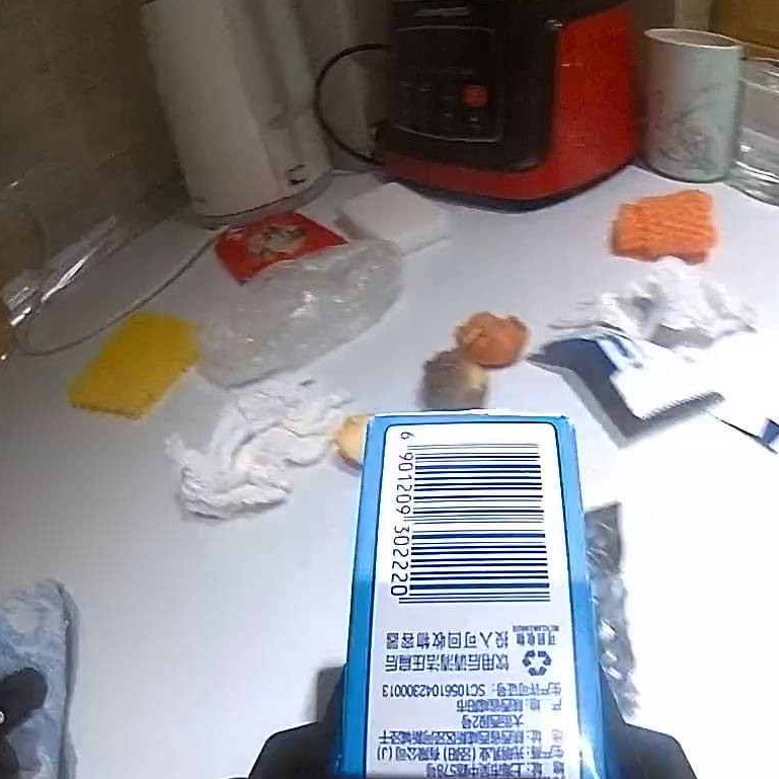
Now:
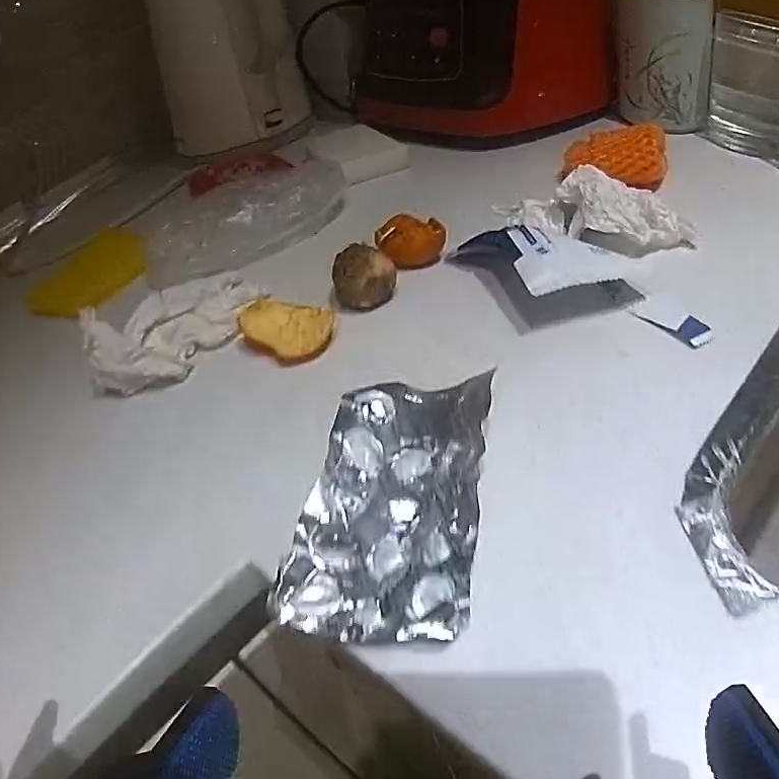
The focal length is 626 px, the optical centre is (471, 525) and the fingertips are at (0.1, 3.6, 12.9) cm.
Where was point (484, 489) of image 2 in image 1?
[624, 623]
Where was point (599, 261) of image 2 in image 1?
[687, 371]
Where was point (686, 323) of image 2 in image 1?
[766, 427]
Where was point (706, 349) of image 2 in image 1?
out of view
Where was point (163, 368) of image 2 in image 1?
[264, 494]
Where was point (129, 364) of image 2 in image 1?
[226, 492]
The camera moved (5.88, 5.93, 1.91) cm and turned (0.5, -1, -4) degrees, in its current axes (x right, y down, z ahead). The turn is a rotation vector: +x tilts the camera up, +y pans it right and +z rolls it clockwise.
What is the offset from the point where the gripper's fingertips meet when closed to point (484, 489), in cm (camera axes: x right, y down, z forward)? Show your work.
In image 1: (624, 623)
Lens distortion: small
With the camera's turn undone = (624, 623) rotated by (-0.5, 1, 4) degrees = (628, 640)
Parallax in y = 640 − 489 = 151 px
Pixels from centre = 640 − 525 = 115 px
Depth = (focal length × move down − pixels from centre × move ahead) / parallax = (626 × 5.93 − 115 × 1.91) / 151 = (3712.18 − 219.65) / 151 = 3492.53 / 151 = 23.1 cm
Right of the camera = (x − centre x) × depth / focal length = (484 − 471) × 23.1 / 626 = 0.5 cm
Down from the camera = (y − centre y) × depth / focal length = (489 − 525) × 23.1 / 626 = -1.3 cm
Offset = (right, down, depth) − fingertips = (0.5, -1.3, 23.1) − (0.1, 3.6, 12.9) = (0.4, -4.9, 10.2) cm
Between the fingers? no
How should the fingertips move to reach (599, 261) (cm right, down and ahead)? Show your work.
In image 1: (687, 371)
Lens distortion: too large to triangulate
Estimated depth ≈ 27.4 cm
Right of the camera ≈ 6.1 cm
Down from the camera ≈ -12.5 cm
Offset = (right, down, depth) − fingertips = (6.1, -12.5, 27.4) − (0.1, 3.6, 12.9) = (6.0, -16.1, 14.5) cm
Between the fingers? no
